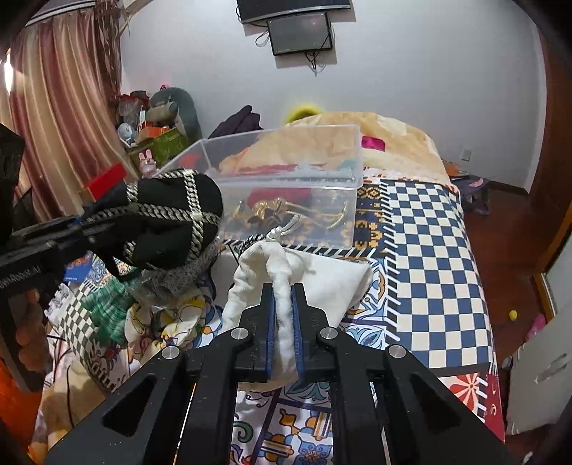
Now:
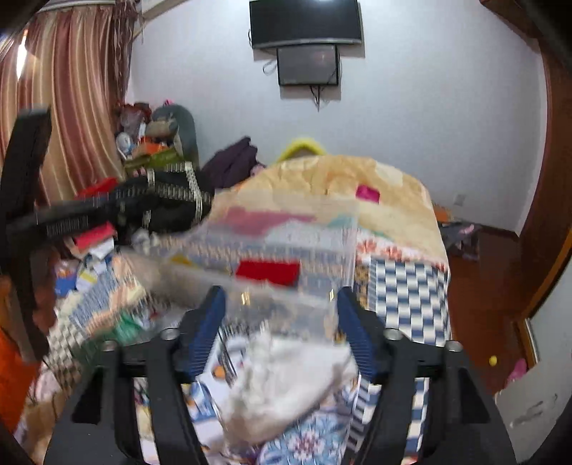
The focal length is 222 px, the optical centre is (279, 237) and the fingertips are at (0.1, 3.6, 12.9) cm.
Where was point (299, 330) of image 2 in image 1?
[317, 242]
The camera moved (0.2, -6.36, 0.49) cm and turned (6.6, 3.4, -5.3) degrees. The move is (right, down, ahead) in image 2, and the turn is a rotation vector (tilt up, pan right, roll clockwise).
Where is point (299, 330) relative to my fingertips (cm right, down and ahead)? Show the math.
In image 1: (317, 242)
Lens distortion: too large to triangulate
Depth by eye ~ 19.5 cm
Right of the camera ~ 1.9 cm
Down from the camera ~ 8.8 cm
Offset = (right, down, depth) - fingertips = (1.9, 8.8, 19.5) - (0.1, 3.6, 12.9) = (1.8, 5.2, 6.6) cm
Would the fingertips close on that exact spot? no
